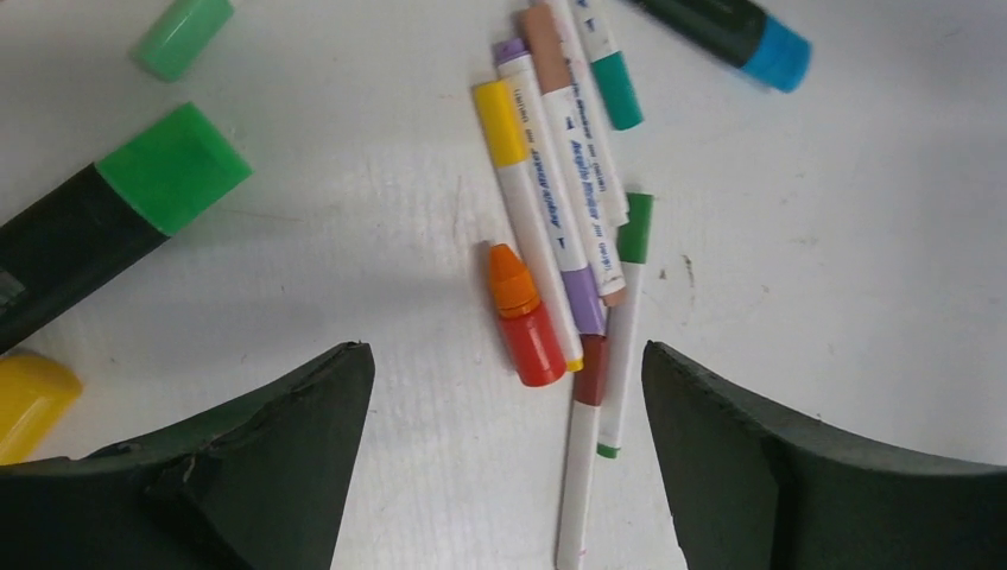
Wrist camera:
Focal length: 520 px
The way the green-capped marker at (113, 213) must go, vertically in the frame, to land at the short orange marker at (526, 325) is down.
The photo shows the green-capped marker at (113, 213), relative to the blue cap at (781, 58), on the left.
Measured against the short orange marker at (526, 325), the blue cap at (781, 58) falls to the right in the image.
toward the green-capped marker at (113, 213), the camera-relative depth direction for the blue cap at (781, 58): closer
